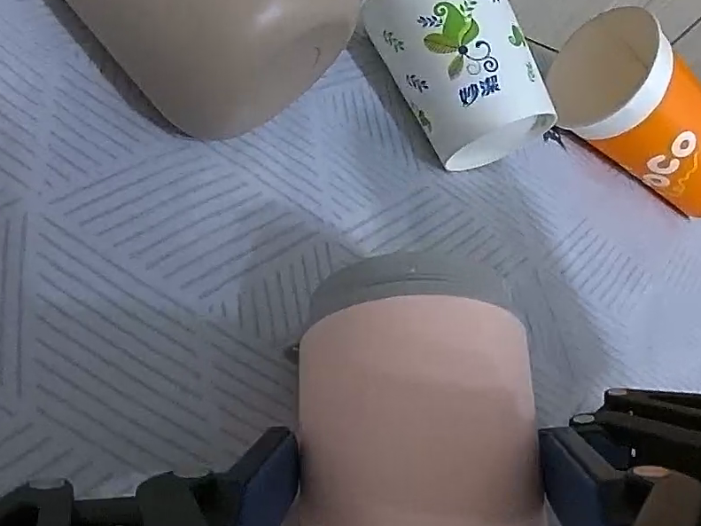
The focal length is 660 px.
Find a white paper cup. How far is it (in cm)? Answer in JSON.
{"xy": [439, 18], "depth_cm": 24.6}
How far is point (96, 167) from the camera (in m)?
0.185
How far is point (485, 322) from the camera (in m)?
0.145
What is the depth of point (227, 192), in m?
0.211
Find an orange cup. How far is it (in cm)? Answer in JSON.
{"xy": [620, 86], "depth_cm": 31.8}
